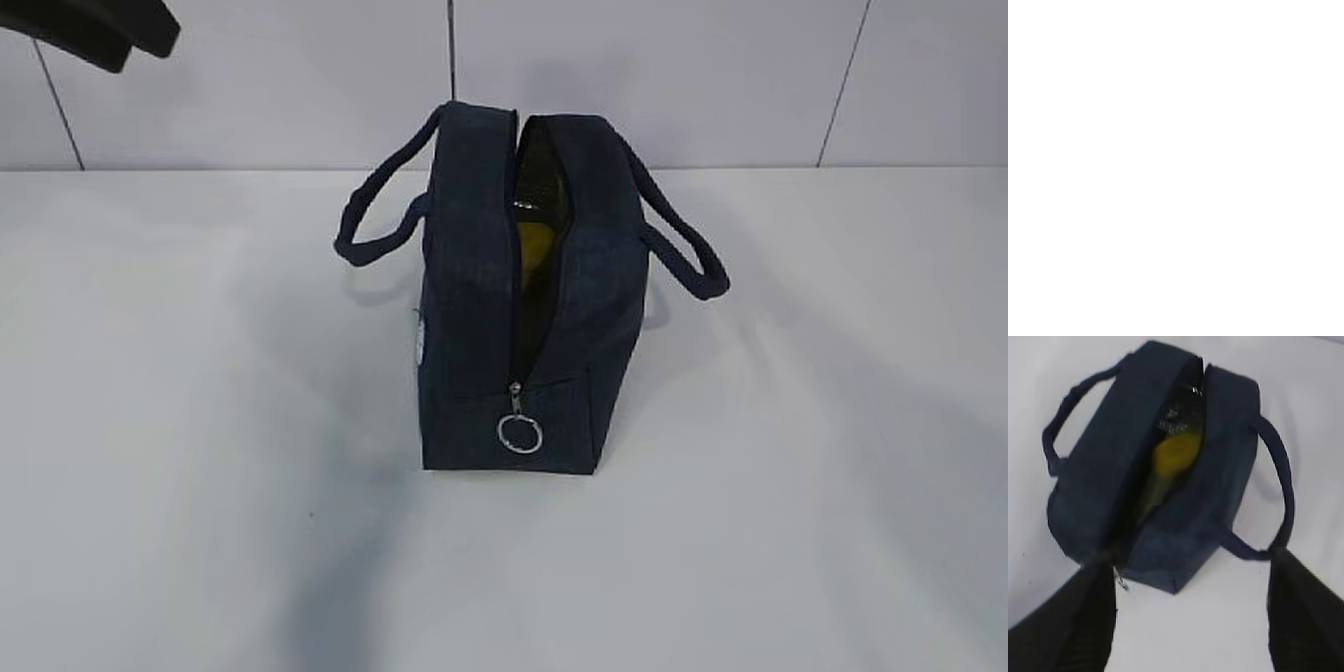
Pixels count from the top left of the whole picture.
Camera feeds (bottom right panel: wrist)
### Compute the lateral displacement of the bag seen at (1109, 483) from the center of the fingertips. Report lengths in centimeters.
left by 6.2 centimeters

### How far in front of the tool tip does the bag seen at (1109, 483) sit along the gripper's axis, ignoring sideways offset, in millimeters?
225 millimeters

